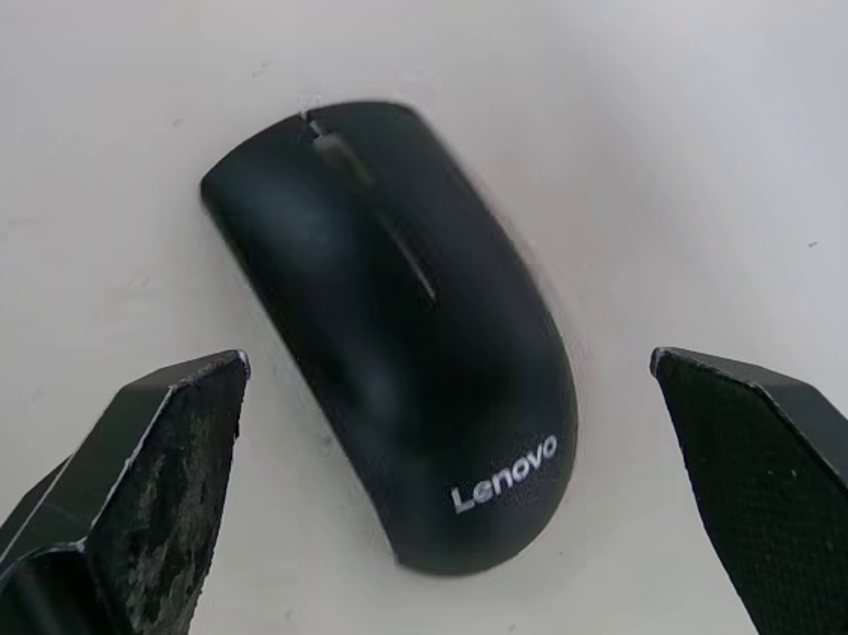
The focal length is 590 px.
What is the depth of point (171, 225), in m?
0.13
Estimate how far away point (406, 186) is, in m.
0.12
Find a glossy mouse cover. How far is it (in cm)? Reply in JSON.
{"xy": [402, 299], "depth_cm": 11.5}
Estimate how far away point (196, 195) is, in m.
0.13
